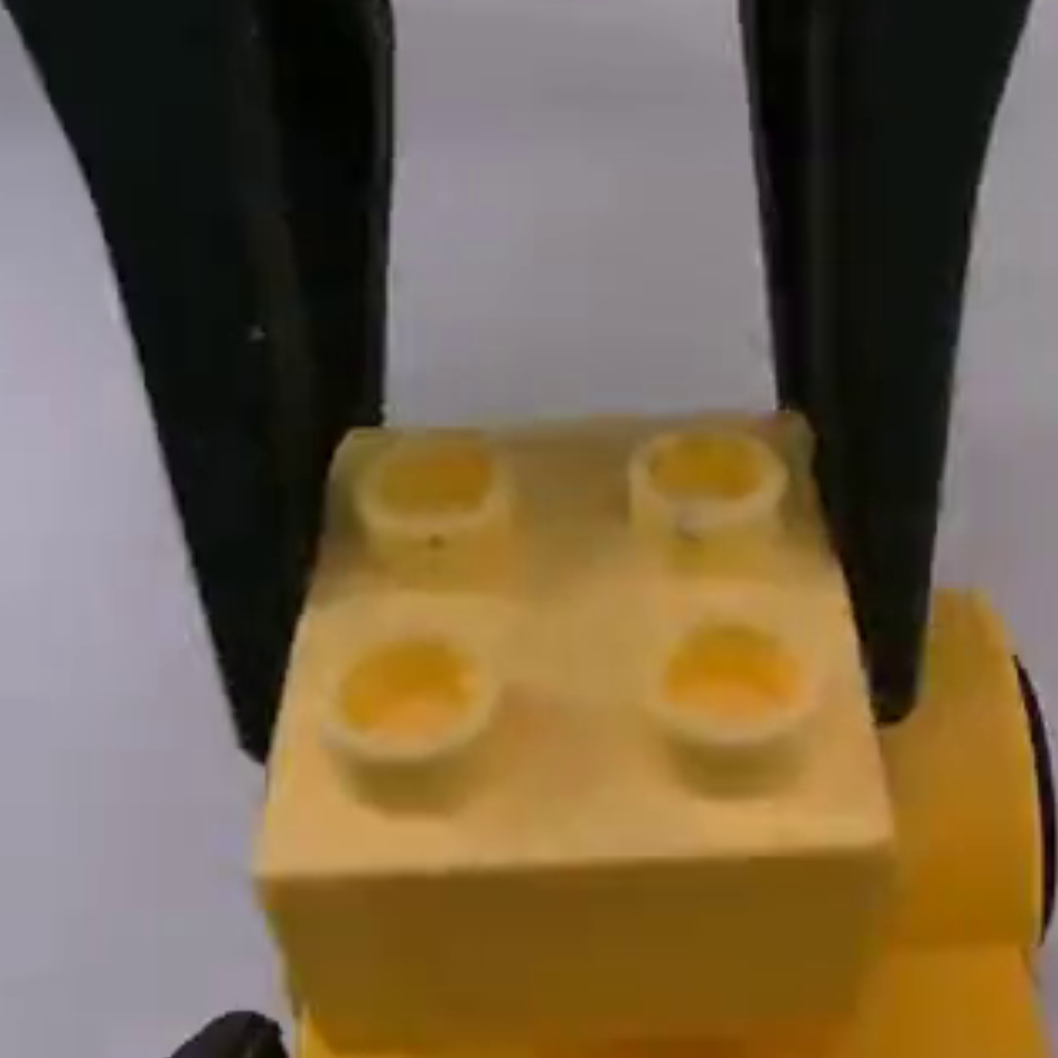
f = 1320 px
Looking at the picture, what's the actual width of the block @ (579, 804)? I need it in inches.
1.3
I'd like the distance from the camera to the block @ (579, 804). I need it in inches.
2.7
